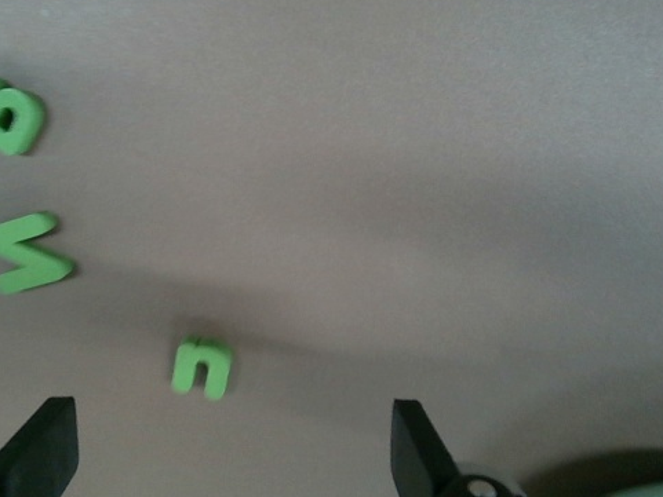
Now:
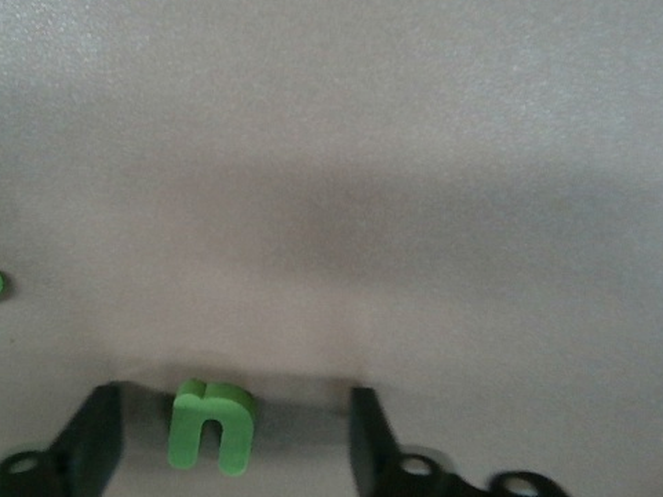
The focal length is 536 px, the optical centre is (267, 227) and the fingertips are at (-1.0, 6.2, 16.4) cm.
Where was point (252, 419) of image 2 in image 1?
[229, 362]
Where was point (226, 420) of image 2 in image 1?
[211, 363]
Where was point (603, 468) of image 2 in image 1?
[468, 415]
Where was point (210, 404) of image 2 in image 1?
[201, 351]
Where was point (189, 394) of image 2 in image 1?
[187, 344]
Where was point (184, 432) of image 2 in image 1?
[183, 368]
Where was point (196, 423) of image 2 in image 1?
[191, 363]
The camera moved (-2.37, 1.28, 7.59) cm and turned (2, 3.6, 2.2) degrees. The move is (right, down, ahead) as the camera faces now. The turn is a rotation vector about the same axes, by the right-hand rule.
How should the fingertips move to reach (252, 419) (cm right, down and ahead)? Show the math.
Same point in image 1: (229, 362)
Lens distortion: small
Corrected for the turn = (229, 362) rotated by (-2, -3.6, -2.2) degrees = (200, 385)
Shift in x = 200 - 252 = -52 px
Pixels from centre = 200 - 267 = -67 px
Depth = (focal length * move right - pixels from centre * move ahead) / shift = (536 * (-2.37) - (-67) * 7.59) / (-52) = (-1270.32 - (-508.53)) / (-52) = -761.79 / (-52) = 14.6 cm
Right of the camera = (x - centre x) * depth / focal length = (252 - 267) * 14.6 / 536 = -0.4 cm
Down from the camera = (y - centre y) * depth / focal length = (419 - 227) * 14.6 / 536 = 5.2 cm
Offset = (right, down, depth) - fingertips = (-0.4, 5.2, 14.6) - (-1.0, 6.2, 16.4) = (0.6, -1.0, -1.8) cm
If I closed now, would that point be between the fingertips? maybe
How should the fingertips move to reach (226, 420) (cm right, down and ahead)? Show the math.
Same point in image 1: (211, 363)
Lens distortion: small
Corrected for the turn = (211, 363) rotated by (-2, -3.6, -2.2) degrees = (182, 387)
Shift in x = 182 - 226 = -44 px
Pixels from centre = 182 - 267 = -85 px
Depth = (focal length * move right - pixels from centre * move ahead) / shift = (536 * (-2.37) - (-85) * 7.59) / (-44) = (-1270.32 - (-645.15)) / (-44) = -625.17 / (-44) = 14.2 cm
Right of the camera = (x - centre x) * depth / focal length = (226 - 267) * 14.2 / 536 = -1.1 cm
Down from the camera = (y - centre y) * depth / focal length = (420 - 227) * 14.2 / 536 = 5.1 cm
Offset = (right, down, depth) - fingertips = (-1.1, 5.1, 14.2) - (-1.0, 6.2, 16.4) = (-0.1, -1.1, -2.2) cm
If I closed now, would that point be between the fingertips? maybe
